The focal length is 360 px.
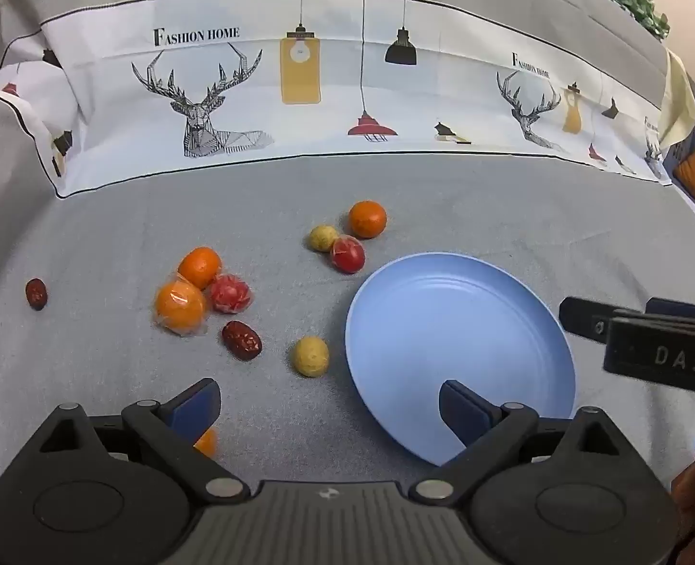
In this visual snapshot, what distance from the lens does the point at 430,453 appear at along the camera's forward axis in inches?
8.56

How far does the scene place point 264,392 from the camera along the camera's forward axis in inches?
9.47

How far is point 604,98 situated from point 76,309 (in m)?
1.091

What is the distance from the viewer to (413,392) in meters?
0.252

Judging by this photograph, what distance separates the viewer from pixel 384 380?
10.05 inches

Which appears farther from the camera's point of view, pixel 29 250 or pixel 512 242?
pixel 512 242

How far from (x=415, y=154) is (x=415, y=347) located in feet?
1.067

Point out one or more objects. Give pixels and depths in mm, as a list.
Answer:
- light blue plate (463, 313): 308 mm
- wrapped red fruit (229, 292): 266 mm
- yellow fruit (323, 237): 335 mm
- red date (242, 340): 248 mm

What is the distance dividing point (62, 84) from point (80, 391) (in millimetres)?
416

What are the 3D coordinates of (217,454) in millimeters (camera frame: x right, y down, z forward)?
(-85, 112, 204)

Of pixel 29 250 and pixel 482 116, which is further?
pixel 482 116

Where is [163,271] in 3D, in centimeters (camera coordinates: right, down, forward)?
(-16.6, -1.1, 29.3)

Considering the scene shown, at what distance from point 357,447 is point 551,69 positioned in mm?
799

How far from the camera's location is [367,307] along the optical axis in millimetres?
284

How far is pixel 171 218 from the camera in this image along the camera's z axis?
34.1 centimetres

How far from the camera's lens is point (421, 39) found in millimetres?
495

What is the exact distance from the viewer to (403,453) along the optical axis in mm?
223

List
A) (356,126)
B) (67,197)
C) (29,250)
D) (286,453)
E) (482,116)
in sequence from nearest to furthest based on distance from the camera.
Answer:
(286,453), (29,250), (67,197), (356,126), (482,116)
